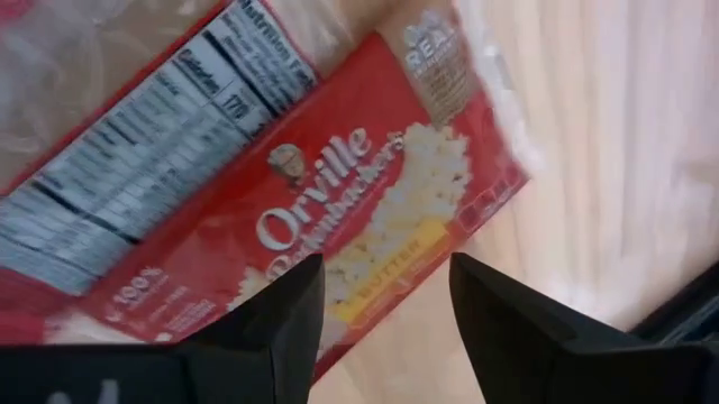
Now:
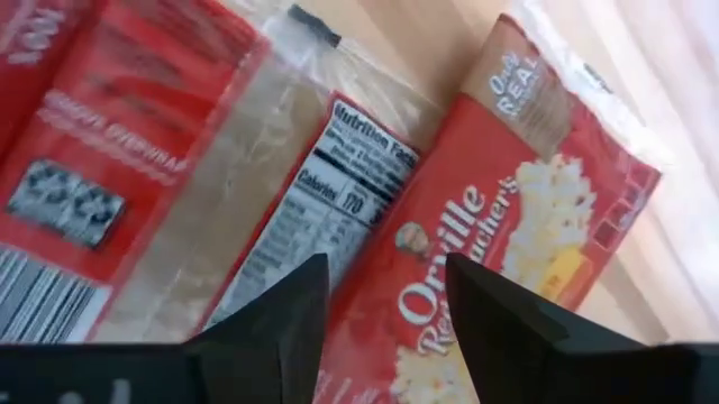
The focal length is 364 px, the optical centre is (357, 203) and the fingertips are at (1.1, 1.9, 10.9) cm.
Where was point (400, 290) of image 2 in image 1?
[262, 210]
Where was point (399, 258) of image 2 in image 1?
[268, 177]
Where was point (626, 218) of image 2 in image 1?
[490, 207]
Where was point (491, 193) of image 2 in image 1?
[378, 142]
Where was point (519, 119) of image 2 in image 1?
[422, 79]
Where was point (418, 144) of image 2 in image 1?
[320, 69]
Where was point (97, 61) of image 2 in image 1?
out of view
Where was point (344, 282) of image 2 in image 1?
[206, 188]
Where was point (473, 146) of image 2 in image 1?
[371, 87]
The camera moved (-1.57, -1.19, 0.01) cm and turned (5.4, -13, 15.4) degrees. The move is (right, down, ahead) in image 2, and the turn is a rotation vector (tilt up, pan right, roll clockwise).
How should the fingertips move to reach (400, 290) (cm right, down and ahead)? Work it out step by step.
In image 1: (262, 210)
Lens distortion: small
Without the rotation = (262, 210) rotated by (-5.4, 13, -15.4) degrees = (355, 257)
Shift in x = 355 - 400 = -45 px
Pixels from centre = 355 - 357 = -2 px
Depth = (focal length × move right - pixels from centre × move ahead) / shift = (364 × (-1.57) - (-2) × 0.01) / (-45) = (-571.48 - (-0.02)) / (-45) = -571.46 / (-45) = 12.7 cm
Right of the camera = (x - centre x) × depth / focal length = (400 - 357) × 12.7 / 364 = 1.5 cm
Down from the camera = (y - centre y) × depth / focal length = (290 - 203) × 12.7 / 364 = 3.0 cm
Offset = (right, down, depth) - fingertips = (1.5, 3.0, 12.7) - (1.1, 1.9, 10.9) = (0.4, 1.1, 1.8) cm
If I closed now, would that point be between the fingertips? maybe
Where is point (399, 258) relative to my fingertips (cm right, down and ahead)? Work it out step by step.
In image 1: (268, 177)
Lens distortion: small
Without the rotation = (268, 177) rotated by (-5.4, 13, -15.4) degrees = (352, 224)
Shift in x = 352 - 399 = -47 px
Pixels from centre = 352 - 357 = -5 px
Depth = (focal length × move right - pixels from centre × move ahead) / shift = (364 × (-1.57) - (-5) × 0.01) / (-47) = (-571.48 - (-0.05)) / (-47) = -571.43 / (-47) = 12.2 cm
Right of the camera = (x - centre x) × depth / focal length = (399 - 357) × 12.2 / 364 = 1.4 cm
Down from the camera = (y - centre y) × depth / focal length = (258 - 203) × 12.2 / 364 = 1.8 cm
Offset = (right, down, depth) - fingertips = (1.4, 1.8, 12.2) - (1.1, 1.9, 10.9) = (0.3, -0.1, 1.3) cm
If I closed now, would that point be between the fingertips? maybe
